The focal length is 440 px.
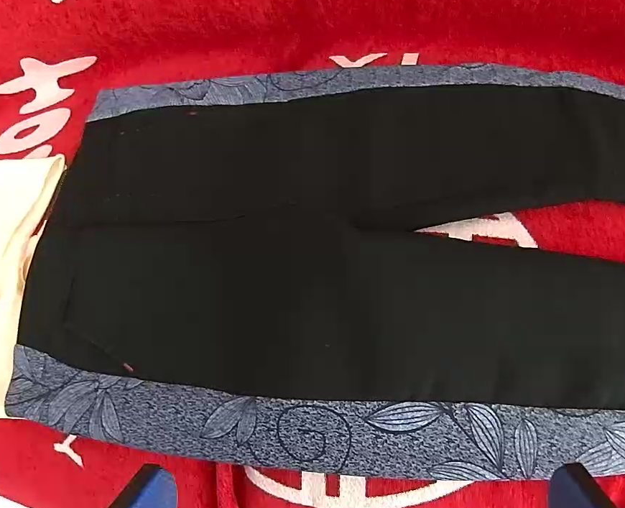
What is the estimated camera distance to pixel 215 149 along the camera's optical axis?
412 millimetres

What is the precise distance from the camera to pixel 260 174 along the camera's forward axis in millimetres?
388

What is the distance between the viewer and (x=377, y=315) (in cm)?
29.9

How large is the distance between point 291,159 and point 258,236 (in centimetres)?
8.3

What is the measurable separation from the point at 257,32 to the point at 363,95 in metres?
0.155

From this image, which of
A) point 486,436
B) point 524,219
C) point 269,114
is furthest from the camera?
point 269,114

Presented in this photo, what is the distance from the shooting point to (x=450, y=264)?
0.309 meters

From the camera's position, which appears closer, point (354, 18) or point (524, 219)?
point (524, 219)

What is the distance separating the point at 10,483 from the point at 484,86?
625 mm

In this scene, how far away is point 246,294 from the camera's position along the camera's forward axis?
328 mm

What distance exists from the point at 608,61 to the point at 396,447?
47.0cm

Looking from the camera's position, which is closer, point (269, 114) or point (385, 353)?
point (385, 353)

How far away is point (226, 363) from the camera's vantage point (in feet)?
1.010

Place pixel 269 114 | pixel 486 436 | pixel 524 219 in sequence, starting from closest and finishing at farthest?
pixel 486 436 < pixel 524 219 < pixel 269 114

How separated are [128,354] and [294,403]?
142mm

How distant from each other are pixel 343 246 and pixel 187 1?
0.332m

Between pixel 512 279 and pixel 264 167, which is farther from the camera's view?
pixel 264 167

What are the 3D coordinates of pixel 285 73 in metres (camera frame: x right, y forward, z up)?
(-0.032, 0.447, 0.193)

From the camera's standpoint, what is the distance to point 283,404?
0.946 ft

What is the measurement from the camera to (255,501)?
0.308m

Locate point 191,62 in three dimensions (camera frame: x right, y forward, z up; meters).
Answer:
(-0.145, 0.481, 0.232)

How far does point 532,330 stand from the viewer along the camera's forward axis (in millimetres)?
280

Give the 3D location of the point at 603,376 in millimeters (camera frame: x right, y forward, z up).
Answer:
(209, 261, -81)
